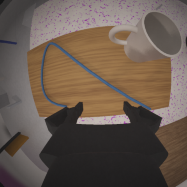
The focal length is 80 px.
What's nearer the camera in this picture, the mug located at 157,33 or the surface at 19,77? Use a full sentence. Of the mug located at 157,33 and the surface at 19,77, the one in front from the camera's view is the mug located at 157,33.
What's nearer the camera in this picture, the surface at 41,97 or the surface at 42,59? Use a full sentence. Of the surface at 41,97 and the surface at 42,59, the one in front from the camera's view is the surface at 42,59.
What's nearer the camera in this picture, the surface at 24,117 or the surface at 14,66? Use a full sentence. Of the surface at 24,117 and the surface at 14,66, the one in front from the camera's view is the surface at 14,66.
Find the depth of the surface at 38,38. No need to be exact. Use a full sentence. The image puts the surface at 38,38 at a depth of 7 in.
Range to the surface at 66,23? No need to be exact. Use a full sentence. Measured from the camera, the surface at 66,23 is 6 in away.
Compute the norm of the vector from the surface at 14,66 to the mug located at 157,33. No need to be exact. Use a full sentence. The surface at 14,66 and the mug located at 157,33 sit about 92 in from each other.
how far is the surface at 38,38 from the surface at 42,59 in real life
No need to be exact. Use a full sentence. The estimated distance from the surface at 38,38 to the surface at 42,59 is 3 in.
